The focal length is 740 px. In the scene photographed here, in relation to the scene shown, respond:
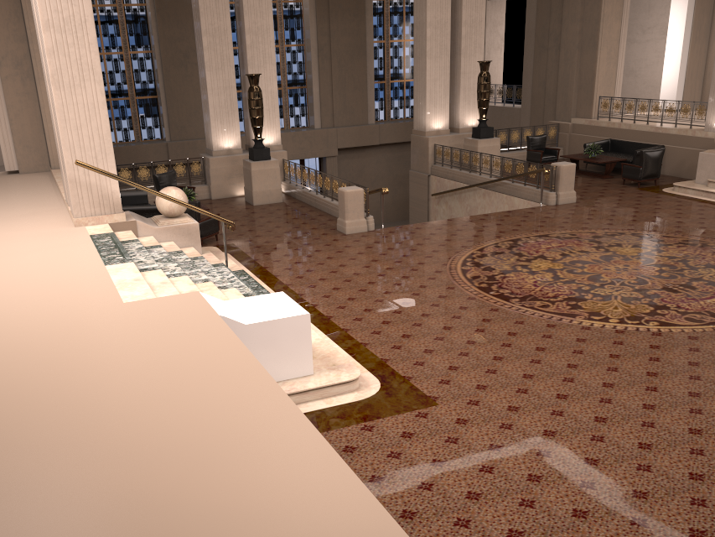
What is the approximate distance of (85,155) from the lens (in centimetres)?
1069

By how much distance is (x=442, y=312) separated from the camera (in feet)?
31.7

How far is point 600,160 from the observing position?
18527 millimetres

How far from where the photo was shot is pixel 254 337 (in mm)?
7136

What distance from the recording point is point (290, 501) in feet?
12.8

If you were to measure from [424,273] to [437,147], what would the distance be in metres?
9.17

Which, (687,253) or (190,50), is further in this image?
(190,50)

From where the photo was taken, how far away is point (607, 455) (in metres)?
6.12

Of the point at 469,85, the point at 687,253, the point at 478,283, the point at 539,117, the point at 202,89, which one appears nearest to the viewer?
the point at 478,283

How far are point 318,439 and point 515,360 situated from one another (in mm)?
4039

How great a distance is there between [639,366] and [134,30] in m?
20.3

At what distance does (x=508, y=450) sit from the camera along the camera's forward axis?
20.5 ft

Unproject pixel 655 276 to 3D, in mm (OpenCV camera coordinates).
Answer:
(4308, 130, 10889)

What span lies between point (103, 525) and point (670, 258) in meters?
10.2

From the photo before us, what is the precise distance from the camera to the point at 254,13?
1761cm

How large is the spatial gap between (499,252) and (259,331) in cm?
627

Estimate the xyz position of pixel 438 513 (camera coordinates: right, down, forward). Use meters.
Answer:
(0.61, 1.82, 5.38)

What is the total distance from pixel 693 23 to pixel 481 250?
14709 millimetres

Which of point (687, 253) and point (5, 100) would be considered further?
point (5, 100)

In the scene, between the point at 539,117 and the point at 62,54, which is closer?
the point at 62,54

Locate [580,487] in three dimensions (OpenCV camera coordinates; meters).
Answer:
(1.73, 1.70, 5.66)

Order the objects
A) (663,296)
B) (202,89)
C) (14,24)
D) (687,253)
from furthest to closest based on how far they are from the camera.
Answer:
(202,89) → (14,24) → (687,253) → (663,296)

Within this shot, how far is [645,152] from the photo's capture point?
17.1 metres
